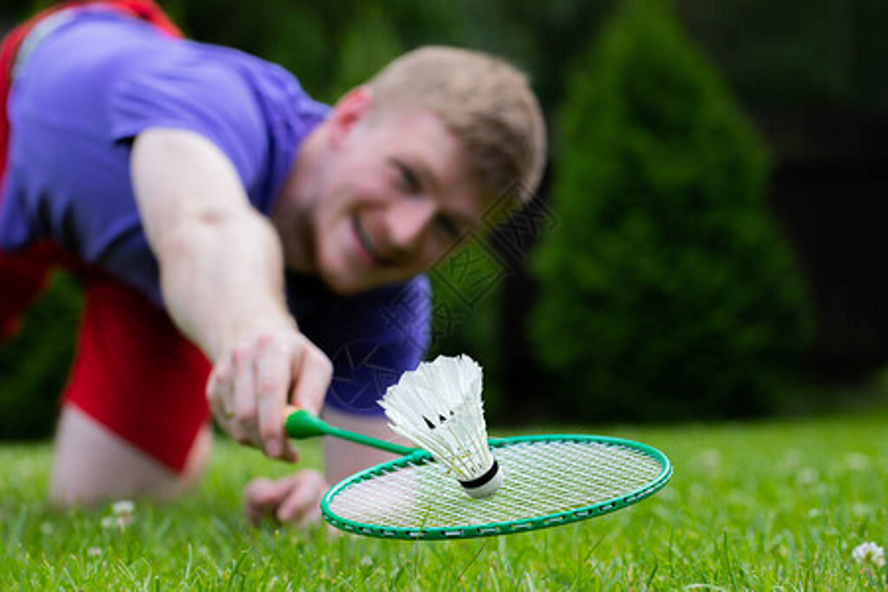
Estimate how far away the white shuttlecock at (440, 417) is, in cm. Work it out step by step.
Opposite edges: (443, 355), (470, 496)
True span ≈ 17.3 cm
Apparent span = sqrt((470 - 443)^2 + (496 - 355)^2) = 144 px
Focal length ≈ 1020 px
Distance from the camera = focal length * true span / apparent span = 1020 * 17.3 / 144 = 122.5 cm
